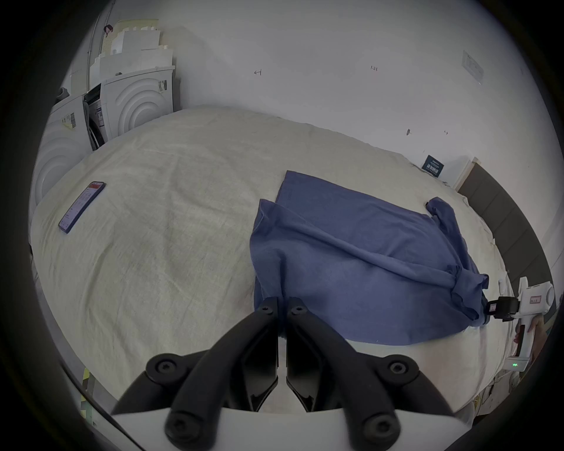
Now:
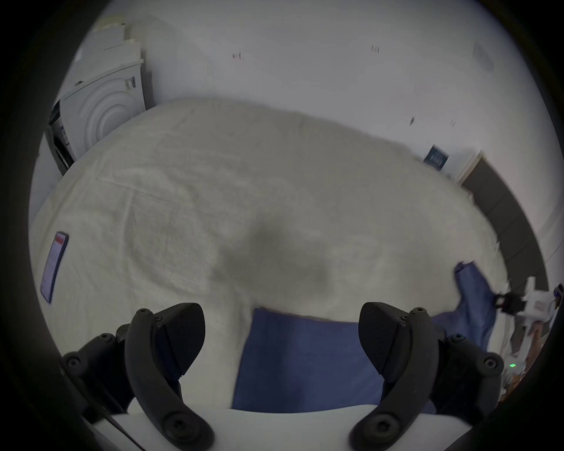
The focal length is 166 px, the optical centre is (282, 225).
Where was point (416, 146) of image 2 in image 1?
[412, 157]
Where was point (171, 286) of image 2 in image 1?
[209, 207]
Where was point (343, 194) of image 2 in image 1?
[342, 173]
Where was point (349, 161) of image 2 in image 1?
[349, 157]
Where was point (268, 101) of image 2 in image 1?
[283, 114]
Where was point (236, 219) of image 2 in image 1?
[263, 175]
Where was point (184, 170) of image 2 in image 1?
[221, 148]
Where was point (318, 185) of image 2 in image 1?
[323, 166]
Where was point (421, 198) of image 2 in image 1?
[412, 189]
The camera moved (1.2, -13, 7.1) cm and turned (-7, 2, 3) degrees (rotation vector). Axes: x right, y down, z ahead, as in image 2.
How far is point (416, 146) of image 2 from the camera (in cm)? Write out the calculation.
Same point in image 1: (412, 157)
Lens distortion: too large to triangulate
Depth ≈ 70.2 cm
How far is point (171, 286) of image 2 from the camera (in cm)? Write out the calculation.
Same point in image 1: (209, 207)
Lens distortion: too large to triangulate
Depth ≈ 17.2 cm
